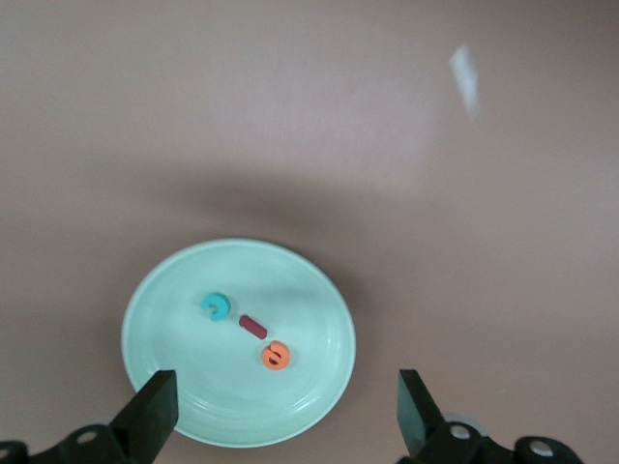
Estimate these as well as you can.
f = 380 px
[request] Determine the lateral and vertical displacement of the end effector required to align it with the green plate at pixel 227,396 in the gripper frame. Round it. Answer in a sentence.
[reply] It's 3 inches to the left and 4 inches down in the gripper's frame.
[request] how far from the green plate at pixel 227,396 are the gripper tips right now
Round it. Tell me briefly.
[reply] 9 inches, roughly.
